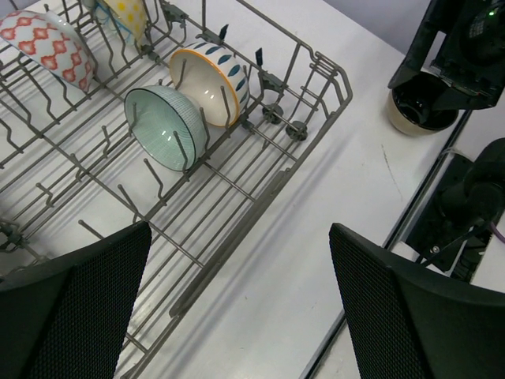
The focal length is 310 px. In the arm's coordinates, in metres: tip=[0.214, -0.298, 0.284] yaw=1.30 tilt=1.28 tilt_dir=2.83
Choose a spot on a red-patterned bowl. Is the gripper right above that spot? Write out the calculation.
Red-patterned bowl: pixel (46, 39)
Where the gripper would land: (217, 286)
Error right in the picture: about -0.214 m
Error up in the picture: about 0.247 m
Picture right, in the arm's axes = (cos(yaw), sin(yaw)) = (cos(1.30), sin(1.30)) = (0.267, 0.964)
Picture up, in the arm's axes = (-sin(yaw), cos(yaw)) = (-0.964, 0.267)
Move = error right * picture right + error up * picture up = -0.214 * (0.267, 0.964) + 0.247 * (-0.964, 0.267) = (-0.295, -0.140) m
New position = tip + move = (0.214, -0.298) + (-0.295, -0.140) = (-0.081, -0.438) m
Distance to move = sqrt((-0.295)^2 + (-0.140)^2) = 0.327 m
Lined up (within 0.02 m)? 0.327 >= 0.02, so no
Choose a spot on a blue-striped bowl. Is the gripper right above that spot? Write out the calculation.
Blue-striped bowl: pixel (211, 67)
Where the gripper would land: (217, 286)
Error right in the picture: about -0.027 m
Error up in the picture: about 0.235 m
Picture right, in the arm's axes = (cos(yaw), sin(yaw)) = (cos(1.30), sin(1.30)) = (0.267, 0.964)
Picture up, in the arm's axes = (-sin(yaw), cos(yaw)) = (-0.964, 0.267)
Move = error right * picture right + error up * picture up = -0.027 * (0.267, 0.964) + 0.235 * (-0.964, 0.267) = (-0.234, 0.037) m
New position = tip + move = (0.214, -0.298) + (-0.234, 0.037) = (-0.020, -0.261) m
Distance to move = sqrt((-0.234)^2 + 0.037^2) = 0.237 m
Lined up (within 0.02 m)? 0.237 >= 0.02, so no
